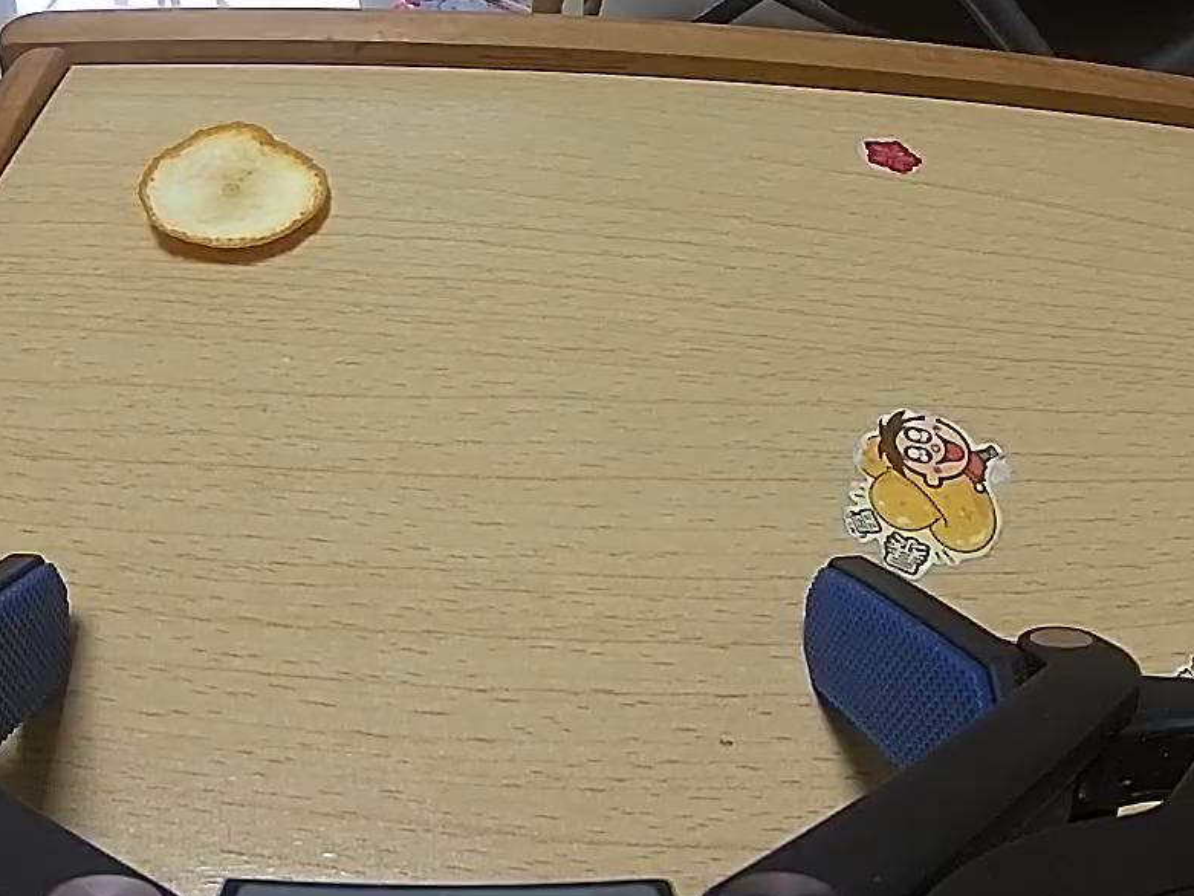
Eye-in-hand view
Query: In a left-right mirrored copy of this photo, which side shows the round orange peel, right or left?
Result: right
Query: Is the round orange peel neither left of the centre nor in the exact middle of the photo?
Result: no
